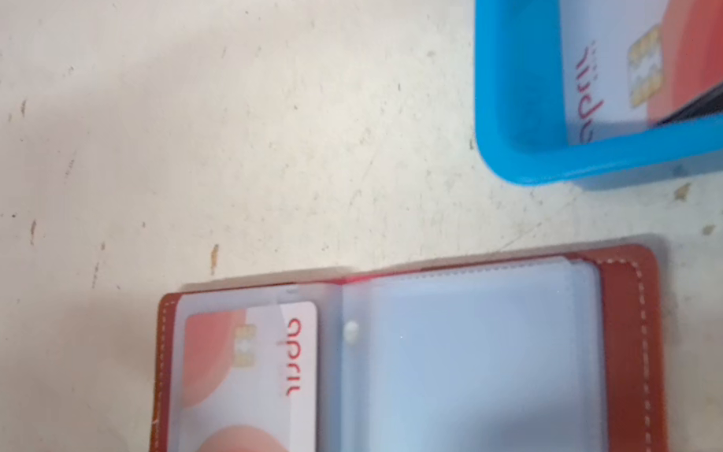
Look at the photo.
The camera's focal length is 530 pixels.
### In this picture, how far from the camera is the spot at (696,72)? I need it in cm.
Around 7.8cm.

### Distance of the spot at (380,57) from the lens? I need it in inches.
Depth: 6.5in.

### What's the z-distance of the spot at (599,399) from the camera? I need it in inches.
Roughly 4.0in from the viewpoint.

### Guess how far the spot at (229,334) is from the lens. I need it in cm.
Estimated at 16.1cm.

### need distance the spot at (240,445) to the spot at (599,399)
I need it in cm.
My estimate is 9.9cm.

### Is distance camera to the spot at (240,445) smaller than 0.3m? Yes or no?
Yes

